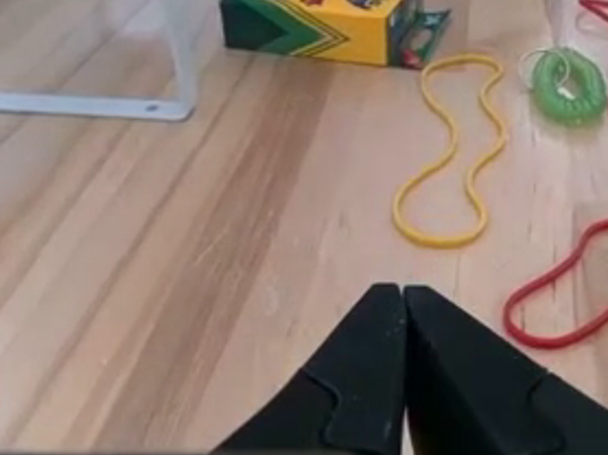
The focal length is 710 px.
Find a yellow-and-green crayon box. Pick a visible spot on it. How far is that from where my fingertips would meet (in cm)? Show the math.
Where the fingertips would meet: pixel (405, 322), depth ≈ 11.0 cm
Yellow-and-green crayon box: pixel (318, 9), depth ≈ 36.9 cm
Forward = object depth - fingertip depth = 36.9 - 11.0 = 25.9 cm
Right of the fingertips ≈ -2.2 cm
Down from the fingertips ≈ -11.8 cm
Distance = sqrt(forward^2 + right^2 + down^2) = sqrt(25.9^2 + (-2.2)^2 + (-11.8)^2) = 28.5 cm
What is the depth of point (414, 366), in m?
0.087
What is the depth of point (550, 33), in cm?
39.7
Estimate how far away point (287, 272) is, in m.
0.253
